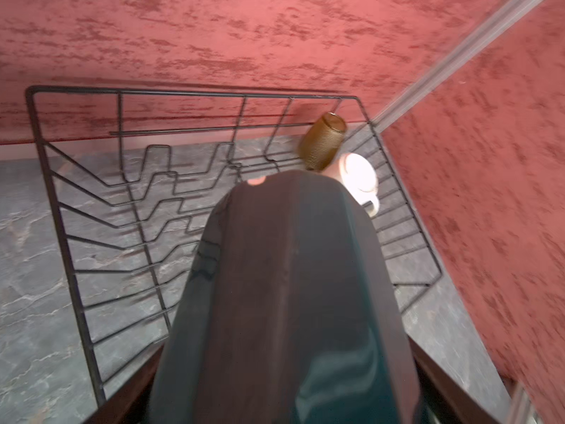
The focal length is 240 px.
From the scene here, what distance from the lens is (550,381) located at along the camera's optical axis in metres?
0.545

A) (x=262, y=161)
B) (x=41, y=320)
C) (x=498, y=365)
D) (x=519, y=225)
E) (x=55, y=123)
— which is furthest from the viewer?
(x=498, y=365)

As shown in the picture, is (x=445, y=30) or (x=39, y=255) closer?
(x=39, y=255)

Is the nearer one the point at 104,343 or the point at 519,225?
the point at 104,343

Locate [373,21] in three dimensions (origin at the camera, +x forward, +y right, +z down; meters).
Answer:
(0.345, 0.134, -0.260)

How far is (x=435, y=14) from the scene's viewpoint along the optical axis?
39.3cm

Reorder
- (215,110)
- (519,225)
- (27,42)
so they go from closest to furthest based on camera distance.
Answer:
(27,42), (215,110), (519,225)

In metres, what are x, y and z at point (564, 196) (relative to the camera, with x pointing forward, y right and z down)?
(0.464, 0.561, -0.029)

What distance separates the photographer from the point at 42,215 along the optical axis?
0.883 feet

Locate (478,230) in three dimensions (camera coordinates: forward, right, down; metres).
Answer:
(0.590, 0.493, 0.045)

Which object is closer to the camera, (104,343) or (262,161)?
(104,343)

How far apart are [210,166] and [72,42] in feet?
0.633

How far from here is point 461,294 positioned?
654 millimetres

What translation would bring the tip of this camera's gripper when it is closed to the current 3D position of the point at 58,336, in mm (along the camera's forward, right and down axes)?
(149, -226, 67)

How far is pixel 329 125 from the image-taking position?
0.403 m

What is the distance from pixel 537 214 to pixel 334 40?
21.57 inches

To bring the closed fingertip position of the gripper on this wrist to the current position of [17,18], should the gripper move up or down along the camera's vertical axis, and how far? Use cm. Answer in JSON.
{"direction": "up", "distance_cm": 19.2}

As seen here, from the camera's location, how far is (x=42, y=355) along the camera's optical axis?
0.234 m

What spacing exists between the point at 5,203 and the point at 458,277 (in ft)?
2.925

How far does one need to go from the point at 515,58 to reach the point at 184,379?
2.386 ft

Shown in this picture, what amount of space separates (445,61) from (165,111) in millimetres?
612

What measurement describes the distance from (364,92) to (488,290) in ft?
1.835

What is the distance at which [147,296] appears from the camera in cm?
28.9

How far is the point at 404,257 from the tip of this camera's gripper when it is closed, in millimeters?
531

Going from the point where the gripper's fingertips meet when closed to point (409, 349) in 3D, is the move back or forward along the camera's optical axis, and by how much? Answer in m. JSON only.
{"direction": "back", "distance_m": 0.026}

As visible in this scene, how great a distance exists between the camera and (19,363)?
226 millimetres

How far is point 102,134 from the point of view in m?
0.321
